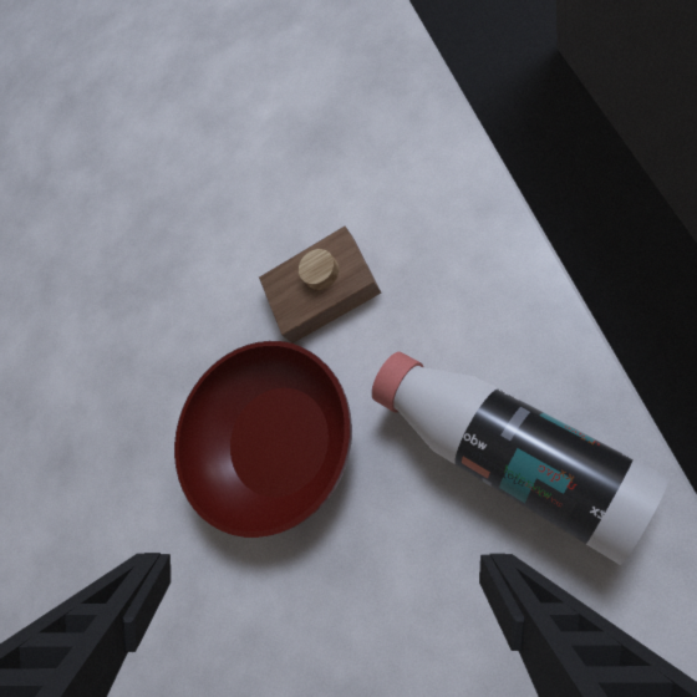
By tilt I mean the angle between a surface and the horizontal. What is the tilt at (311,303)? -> About 0°.
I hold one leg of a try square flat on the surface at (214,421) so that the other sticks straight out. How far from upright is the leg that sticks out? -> About 42°.
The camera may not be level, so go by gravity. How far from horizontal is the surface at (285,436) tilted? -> About 0°.
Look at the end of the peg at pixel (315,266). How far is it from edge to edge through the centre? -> About 2.3 cm.
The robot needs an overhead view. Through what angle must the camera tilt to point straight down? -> About 27°.
